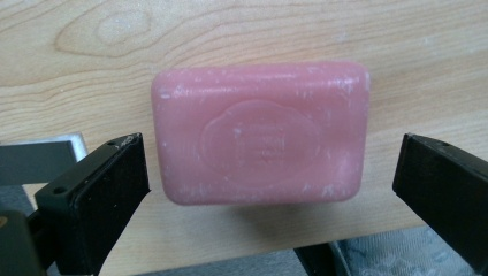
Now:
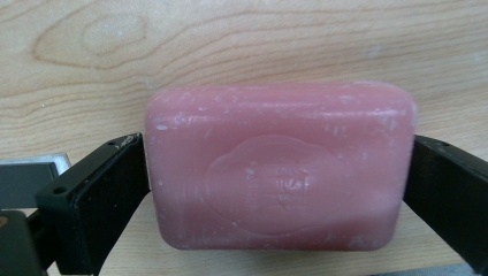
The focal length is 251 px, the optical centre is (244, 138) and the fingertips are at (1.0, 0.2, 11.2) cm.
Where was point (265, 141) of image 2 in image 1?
[249, 107]
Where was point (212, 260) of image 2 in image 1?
[210, 228]
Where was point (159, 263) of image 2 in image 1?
[162, 233]
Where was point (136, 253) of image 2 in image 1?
[142, 224]
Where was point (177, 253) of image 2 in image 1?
[179, 222]
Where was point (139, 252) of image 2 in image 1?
[145, 222]
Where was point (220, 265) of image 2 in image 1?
[217, 232]
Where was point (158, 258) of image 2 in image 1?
[161, 227]
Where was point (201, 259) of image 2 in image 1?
[201, 227]
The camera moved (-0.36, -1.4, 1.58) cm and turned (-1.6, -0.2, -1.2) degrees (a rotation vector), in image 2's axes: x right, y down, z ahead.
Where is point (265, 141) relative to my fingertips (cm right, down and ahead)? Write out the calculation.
Match in image 1: (249, 107)
Lens distortion: small
Corrected for the turn = (249, 107) rotated by (1.6, 0.2, 1.2) degrees = (251, 100)
Parallax in y = 100 - 141 = -41 px
Pixels from centre = 100 - 138 = -38 px
Depth = (focal length * move down - pixels from centre * move ahead) / parallax = (251 * (-1.4) - (-38) * 1.58) / (-41) = (-351.4 - (-60.04)) / (-41) = -291.36 / (-41) = 7.1 cm
Right of the camera = (x - centre x) * depth / focal length = (265 - 244) * 7.1 / 251 = 0.6 cm
Down from the camera = (y - centre y) * depth / focal length = (141 - 138) * 7.1 / 251 = 0.1 cm
Offset = (right, down, depth) - fingertips = (0.6, 0.1, 7.1) - (1.0, 0.2, 11.2) = (-0.4, -0.1, -4.1) cm
Would the fingertips close on that exact spot? maybe
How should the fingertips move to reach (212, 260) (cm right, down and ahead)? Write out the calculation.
Match in image 1: (210, 228)
Lens distortion: small
Corrected for the turn = (210, 228) rotated by (1.6, 0.2, 1.2) degrees = (209, 219)
Parallax in y = 219 - 260 = -41 px
Pixels from centre = 219 - 138 = 81 px
Depth = (focal length * move down - pixels from centre * move ahead) / parallax = (251 * (-1.4) - 81 * 1.58) / (-41) = (-351.4 - 127.98) / (-41) = -479.38 / (-41) = 11.7 cm
Right of the camera = (x - centre x) * depth / focal length = (212 - 244) * 11.7 / 251 = -1.5 cm
Down from the camera = (y - centre y) * depth / focal length = (260 - 138) * 11.7 / 251 = 5.7 cm
Offset = (right, down, depth) - fingertips = (-1.5, 5.7, 11.7) - (1.0, 0.2, 11.2) = (-2.5, 5.5, 0.5) cm
Would the fingertips close on that exact spot? no
